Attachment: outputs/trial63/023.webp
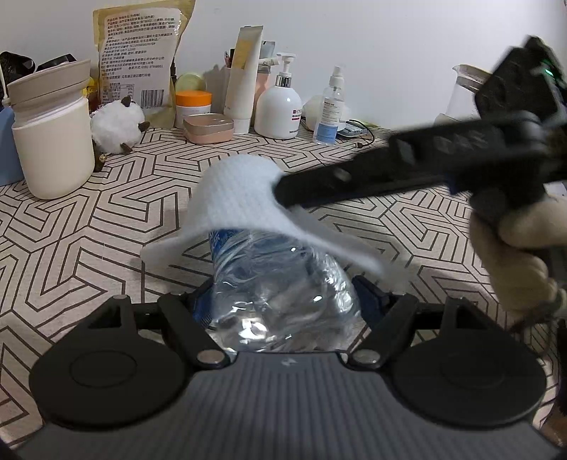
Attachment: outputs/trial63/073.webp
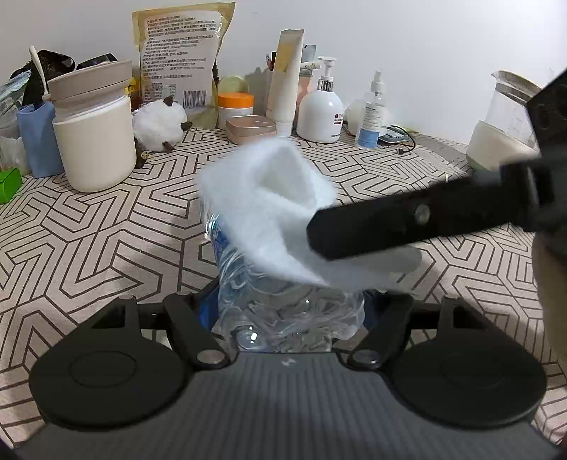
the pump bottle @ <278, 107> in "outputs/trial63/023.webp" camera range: 38.2 centimetres
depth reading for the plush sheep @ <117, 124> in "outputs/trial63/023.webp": 26.6 centimetres
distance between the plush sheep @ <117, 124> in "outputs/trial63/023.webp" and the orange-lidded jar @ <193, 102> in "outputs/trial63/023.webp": 14.4 centimetres
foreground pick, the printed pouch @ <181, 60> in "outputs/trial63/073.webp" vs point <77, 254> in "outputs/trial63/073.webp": point <77, 254> in "outputs/trial63/073.webp"
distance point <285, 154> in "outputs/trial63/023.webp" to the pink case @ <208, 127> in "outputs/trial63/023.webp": 11.4 centimetres
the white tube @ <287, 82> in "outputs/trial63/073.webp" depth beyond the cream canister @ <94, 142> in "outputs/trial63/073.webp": 16.8 centimetres
